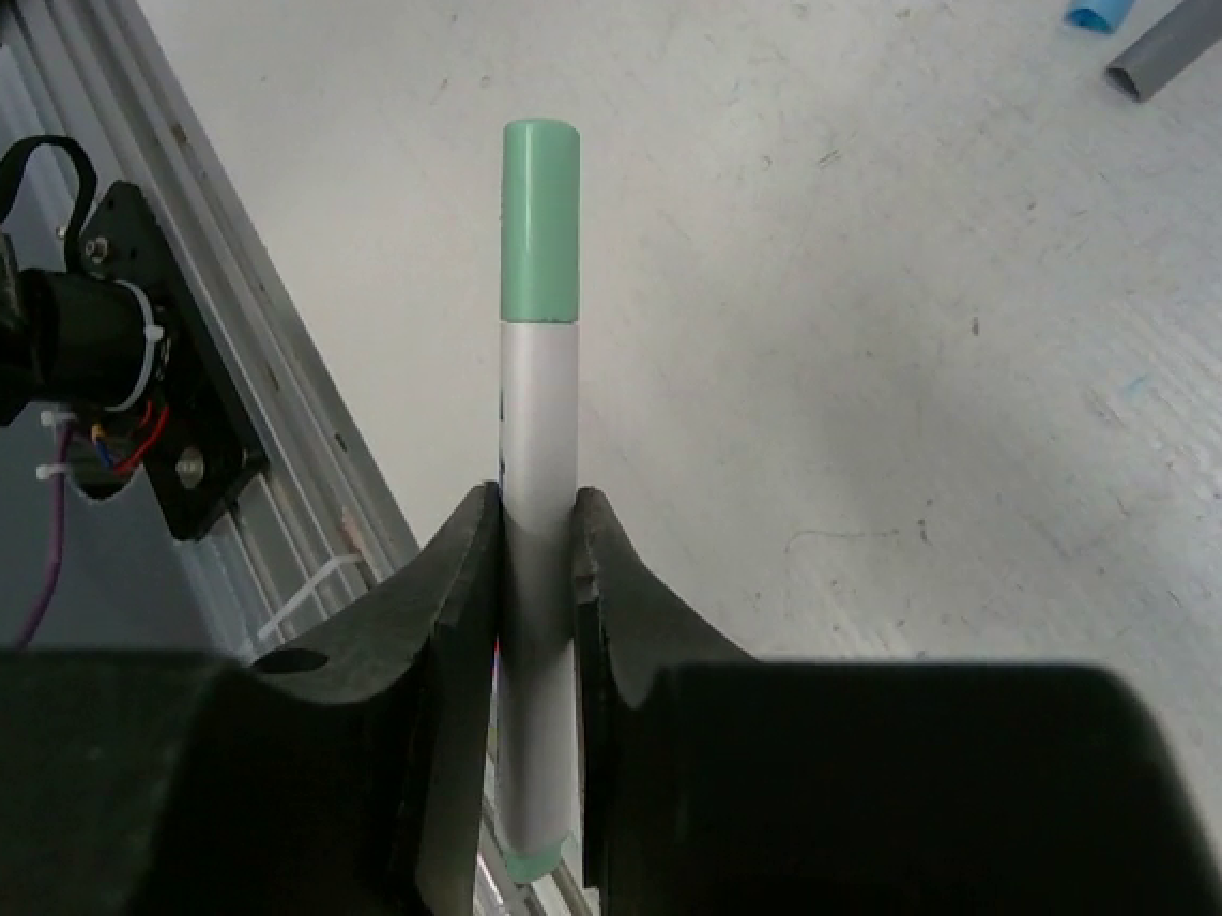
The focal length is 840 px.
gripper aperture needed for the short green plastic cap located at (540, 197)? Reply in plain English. A gripper closing on the short green plastic cap located at (540, 197) needs an opening of about 12mm.
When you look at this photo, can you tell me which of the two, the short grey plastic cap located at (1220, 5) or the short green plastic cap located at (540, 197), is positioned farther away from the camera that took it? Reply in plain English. Out of the short grey plastic cap located at (1220, 5) and the short green plastic cap located at (540, 197), the one further from the camera is the short grey plastic cap.
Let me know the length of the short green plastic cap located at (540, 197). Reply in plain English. The maximum extent of the short green plastic cap located at (540, 197) is roughly 30mm.
